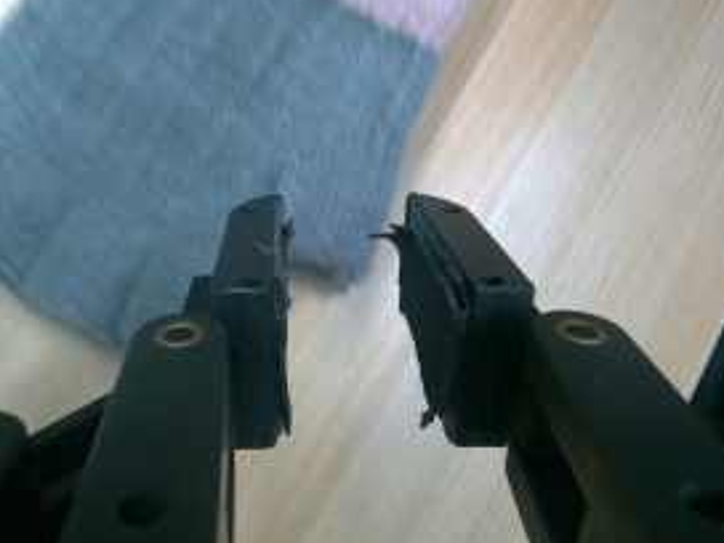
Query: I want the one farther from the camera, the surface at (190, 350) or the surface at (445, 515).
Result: surface at (445, 515)
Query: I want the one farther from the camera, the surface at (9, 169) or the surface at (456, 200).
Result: surface at (456, 200)
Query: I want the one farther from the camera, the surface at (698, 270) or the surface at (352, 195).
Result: surface at (698, 270)
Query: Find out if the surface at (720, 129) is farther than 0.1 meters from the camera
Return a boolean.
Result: true
